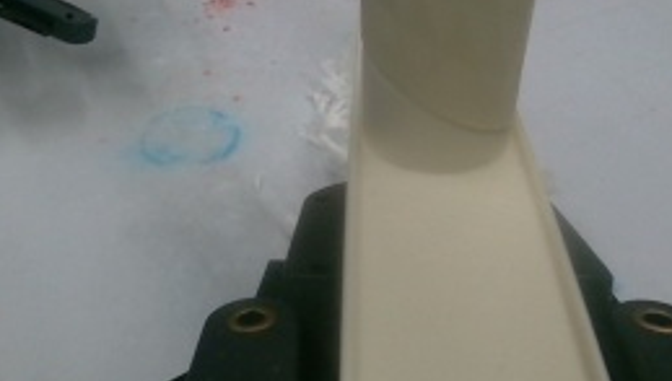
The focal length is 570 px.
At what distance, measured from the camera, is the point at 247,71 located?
32.7cm

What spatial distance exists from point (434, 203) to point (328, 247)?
1.8 centimetres

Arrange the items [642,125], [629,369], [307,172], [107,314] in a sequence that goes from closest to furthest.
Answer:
[629,369] < [107,314] < [307,172] < [642,125]

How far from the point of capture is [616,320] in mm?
70

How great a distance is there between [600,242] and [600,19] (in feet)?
0.666

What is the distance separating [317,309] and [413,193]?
0.94 inches

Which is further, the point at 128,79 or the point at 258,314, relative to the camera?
the point at 128,79

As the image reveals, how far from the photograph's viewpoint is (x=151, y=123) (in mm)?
296

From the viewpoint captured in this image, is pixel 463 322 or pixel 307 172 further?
pixel 307 172

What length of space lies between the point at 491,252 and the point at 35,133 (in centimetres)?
27.3

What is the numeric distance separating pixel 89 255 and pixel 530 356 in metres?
0.213

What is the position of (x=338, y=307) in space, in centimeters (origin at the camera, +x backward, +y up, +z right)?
(-8.1, -1.7, 0.1)

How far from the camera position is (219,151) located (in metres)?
0.282

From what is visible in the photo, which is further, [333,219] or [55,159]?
[55,159]

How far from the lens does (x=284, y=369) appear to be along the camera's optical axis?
64 millimetres

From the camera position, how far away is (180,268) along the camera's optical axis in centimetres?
23.5

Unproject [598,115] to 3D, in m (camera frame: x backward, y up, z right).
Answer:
(-0.307, 0.042, 0.147)

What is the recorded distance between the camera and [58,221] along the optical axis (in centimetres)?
25.2

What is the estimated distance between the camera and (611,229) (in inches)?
9.90

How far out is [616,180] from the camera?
0.273 m

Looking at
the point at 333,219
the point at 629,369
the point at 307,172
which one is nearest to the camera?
the point at 629,369

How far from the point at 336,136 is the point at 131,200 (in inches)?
4.01

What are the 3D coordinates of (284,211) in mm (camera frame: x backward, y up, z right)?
(-256, -10, -23)
